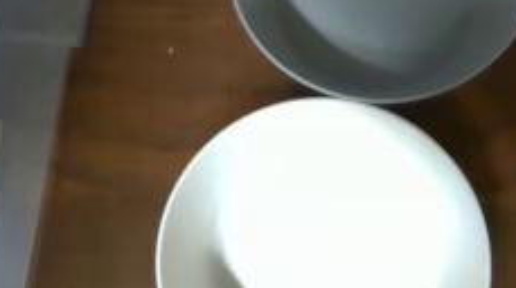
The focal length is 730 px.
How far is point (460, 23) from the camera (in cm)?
31.1
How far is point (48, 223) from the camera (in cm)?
32.3
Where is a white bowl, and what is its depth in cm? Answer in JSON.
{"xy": [325, 253], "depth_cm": 30.4}
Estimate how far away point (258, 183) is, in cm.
29.9
